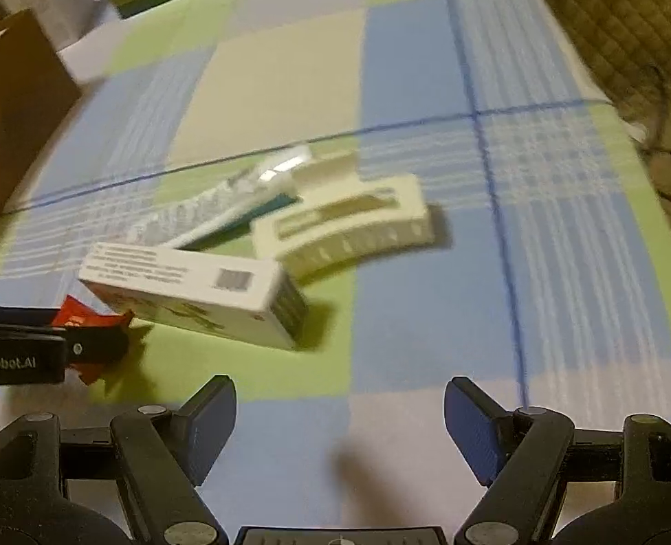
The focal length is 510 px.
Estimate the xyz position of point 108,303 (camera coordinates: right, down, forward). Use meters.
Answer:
(-0.125, 0.017, 0.264)

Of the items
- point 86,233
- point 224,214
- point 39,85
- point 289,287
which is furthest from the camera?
point 39,85

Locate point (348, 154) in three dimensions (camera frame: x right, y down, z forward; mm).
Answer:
(6, -57, 246)

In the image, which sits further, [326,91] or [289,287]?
[326,91]

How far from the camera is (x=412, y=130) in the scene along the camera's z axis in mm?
300

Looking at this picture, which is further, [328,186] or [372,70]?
[372,70]

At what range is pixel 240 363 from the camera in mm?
240

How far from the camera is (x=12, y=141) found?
38.8 centimetres

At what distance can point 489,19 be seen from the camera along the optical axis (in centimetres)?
35.0

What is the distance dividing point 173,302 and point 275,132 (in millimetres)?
152

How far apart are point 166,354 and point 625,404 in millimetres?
218

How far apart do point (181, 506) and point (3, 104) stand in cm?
45.1

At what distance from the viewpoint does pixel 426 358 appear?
21.6cm

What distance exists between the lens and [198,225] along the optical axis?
0.28 metres

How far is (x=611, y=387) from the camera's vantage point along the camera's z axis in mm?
184

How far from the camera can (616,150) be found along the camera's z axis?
251 mm

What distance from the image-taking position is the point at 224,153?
0.34 meters

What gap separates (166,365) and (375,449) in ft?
0.38

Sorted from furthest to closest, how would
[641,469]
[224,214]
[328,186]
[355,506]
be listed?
[224,214]
[328,186]
[355,506]
[641,469]

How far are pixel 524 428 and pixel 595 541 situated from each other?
0.04m

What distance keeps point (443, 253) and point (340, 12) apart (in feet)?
0.91

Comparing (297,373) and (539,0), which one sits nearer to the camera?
(297,373)

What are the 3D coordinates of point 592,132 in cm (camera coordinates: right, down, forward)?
(14.8, -8.0, 26.2)
